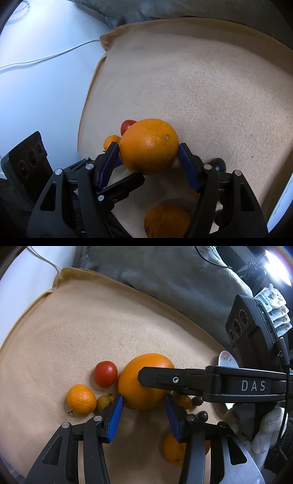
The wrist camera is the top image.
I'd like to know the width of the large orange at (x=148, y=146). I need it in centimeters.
6.3 centimeters
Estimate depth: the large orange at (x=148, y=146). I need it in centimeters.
9.6 centimeters
